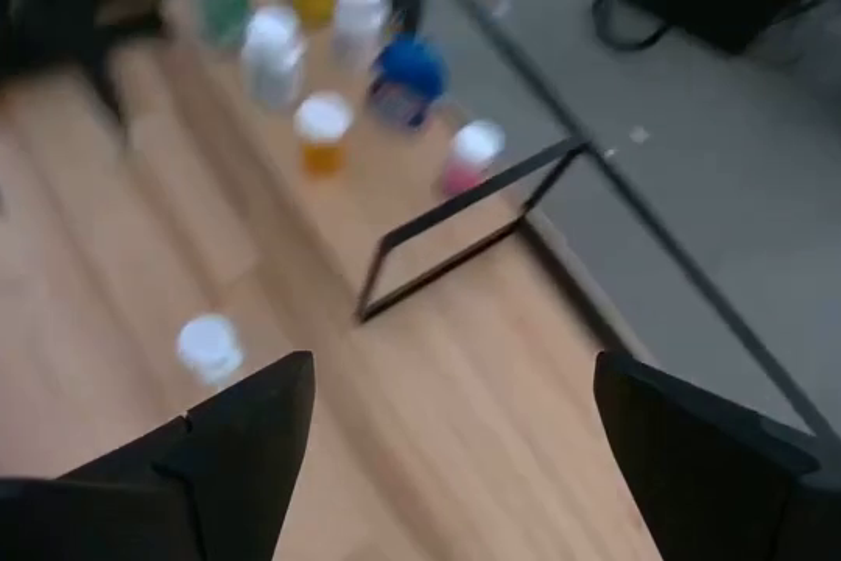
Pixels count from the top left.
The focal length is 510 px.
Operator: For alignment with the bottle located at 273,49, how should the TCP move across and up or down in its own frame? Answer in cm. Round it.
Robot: 14 to the left, 9 up
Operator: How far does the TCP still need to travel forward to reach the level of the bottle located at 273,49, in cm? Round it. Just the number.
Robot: 40
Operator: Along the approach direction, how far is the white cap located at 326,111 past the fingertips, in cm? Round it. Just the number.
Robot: 38
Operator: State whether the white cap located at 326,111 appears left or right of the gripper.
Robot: left
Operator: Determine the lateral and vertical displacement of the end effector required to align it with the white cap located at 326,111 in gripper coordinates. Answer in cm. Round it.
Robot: 9 to the left, 4 up
